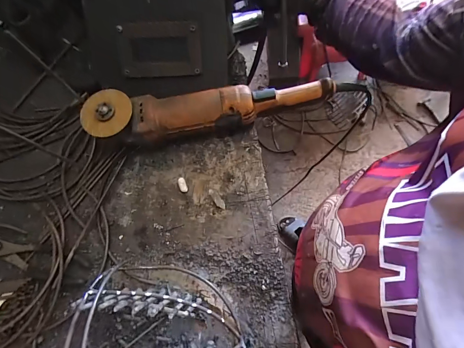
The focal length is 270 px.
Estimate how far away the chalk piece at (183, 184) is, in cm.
44.0
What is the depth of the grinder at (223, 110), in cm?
43.2
